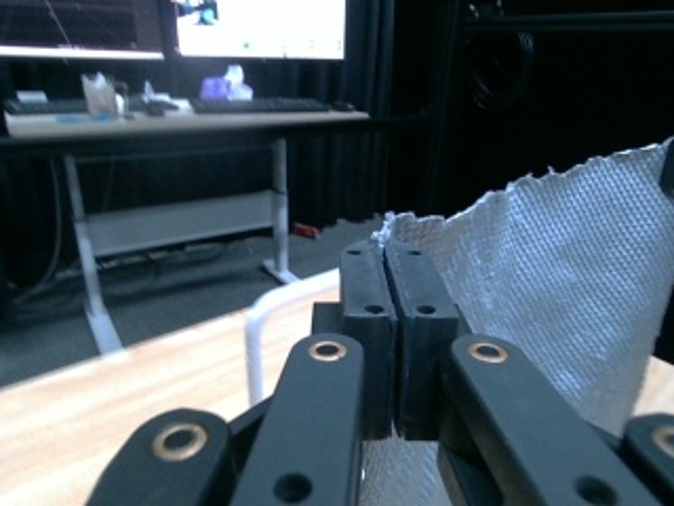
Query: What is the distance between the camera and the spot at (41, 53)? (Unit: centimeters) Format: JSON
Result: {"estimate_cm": 126.8}
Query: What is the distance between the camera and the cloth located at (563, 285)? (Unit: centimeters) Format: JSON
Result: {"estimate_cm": 20.7}
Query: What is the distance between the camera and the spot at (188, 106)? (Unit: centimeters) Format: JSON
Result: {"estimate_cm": 142.4}
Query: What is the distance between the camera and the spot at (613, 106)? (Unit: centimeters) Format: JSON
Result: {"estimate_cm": 119.4}
